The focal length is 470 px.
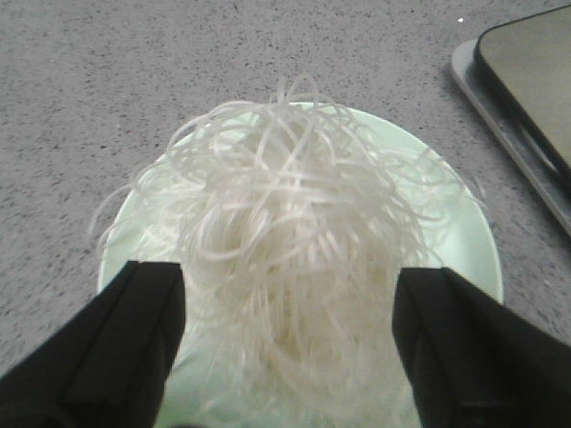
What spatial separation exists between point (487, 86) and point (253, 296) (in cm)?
17.8

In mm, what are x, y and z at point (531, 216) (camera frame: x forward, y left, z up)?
(249, -129, -1)

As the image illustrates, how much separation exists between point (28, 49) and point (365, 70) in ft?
0.75

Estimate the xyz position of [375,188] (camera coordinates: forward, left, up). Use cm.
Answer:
(19.7, -3.8, 1.1)

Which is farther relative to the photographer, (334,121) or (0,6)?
(0,6)

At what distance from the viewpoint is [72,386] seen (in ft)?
0.24

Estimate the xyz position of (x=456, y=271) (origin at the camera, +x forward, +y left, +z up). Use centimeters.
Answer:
(22.6, -8.1, -2.7)

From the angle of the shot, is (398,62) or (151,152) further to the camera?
(398,62)

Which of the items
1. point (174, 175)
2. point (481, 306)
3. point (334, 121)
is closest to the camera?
point (481, 306)

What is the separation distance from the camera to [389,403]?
17.6 centimetres

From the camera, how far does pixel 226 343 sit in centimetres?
18.5

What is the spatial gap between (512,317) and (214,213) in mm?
124

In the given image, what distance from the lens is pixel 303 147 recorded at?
0.19 m

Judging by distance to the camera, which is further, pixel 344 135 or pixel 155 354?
pixel 344 135

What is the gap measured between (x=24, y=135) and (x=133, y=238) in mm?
114

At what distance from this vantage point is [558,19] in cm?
26.5

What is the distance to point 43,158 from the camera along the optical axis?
27.9 centimetres

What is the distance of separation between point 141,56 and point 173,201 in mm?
139

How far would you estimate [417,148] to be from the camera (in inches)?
9.76

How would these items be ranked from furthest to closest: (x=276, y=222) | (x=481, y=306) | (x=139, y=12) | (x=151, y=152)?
(x=139, y=12)
(x=151, y=152)
(x=276, y=222)
(x=481, y=306)

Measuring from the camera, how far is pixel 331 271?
0.583 feet

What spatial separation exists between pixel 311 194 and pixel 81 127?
0.586 feet

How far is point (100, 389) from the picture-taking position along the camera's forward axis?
7.4 centimetres
